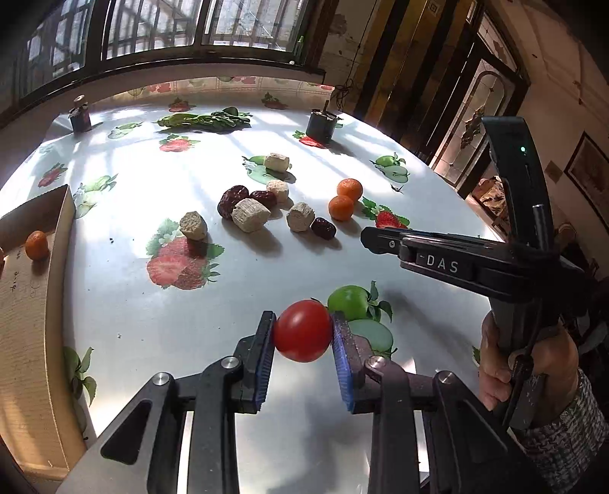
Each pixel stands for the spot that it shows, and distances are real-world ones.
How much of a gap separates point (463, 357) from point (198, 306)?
264mm

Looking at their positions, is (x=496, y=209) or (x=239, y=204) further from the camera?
(x=496, y=209)

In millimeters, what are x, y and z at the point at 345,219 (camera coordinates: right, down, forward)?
(51, -44, 276)

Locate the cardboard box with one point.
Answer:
[61,243]

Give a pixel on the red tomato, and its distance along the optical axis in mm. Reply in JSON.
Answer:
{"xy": [302, 330], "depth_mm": 98}

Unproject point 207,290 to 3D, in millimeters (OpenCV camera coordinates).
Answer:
(-78, 28, 179)

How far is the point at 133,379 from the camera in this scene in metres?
0.11

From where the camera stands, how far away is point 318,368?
160 mm

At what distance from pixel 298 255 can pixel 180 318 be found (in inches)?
4.86

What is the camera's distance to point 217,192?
0.855ft

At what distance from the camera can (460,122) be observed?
177.1 centimetres

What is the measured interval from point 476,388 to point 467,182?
295.1cm

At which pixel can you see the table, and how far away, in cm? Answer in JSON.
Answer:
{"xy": [152, 311], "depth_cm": 15.2}

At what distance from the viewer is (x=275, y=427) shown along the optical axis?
0.406 ft

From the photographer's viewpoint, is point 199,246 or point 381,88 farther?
point 381,88

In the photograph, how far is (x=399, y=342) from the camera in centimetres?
18.9

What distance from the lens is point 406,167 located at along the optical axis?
424 mm

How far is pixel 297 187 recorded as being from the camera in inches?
12.01

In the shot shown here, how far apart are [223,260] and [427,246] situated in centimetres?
16.4

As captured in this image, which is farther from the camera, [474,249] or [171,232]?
[171,232]
